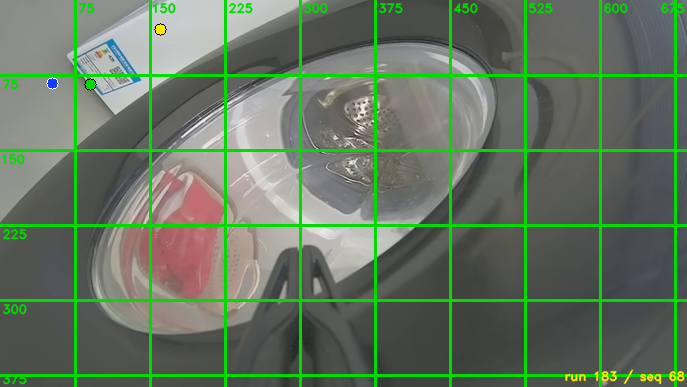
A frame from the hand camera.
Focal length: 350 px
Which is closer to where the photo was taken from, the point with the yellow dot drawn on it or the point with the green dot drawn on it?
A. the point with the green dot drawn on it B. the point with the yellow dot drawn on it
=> B
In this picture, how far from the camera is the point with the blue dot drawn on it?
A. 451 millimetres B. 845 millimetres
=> A
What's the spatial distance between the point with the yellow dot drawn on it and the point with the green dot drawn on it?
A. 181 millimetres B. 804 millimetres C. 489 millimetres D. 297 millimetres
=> A
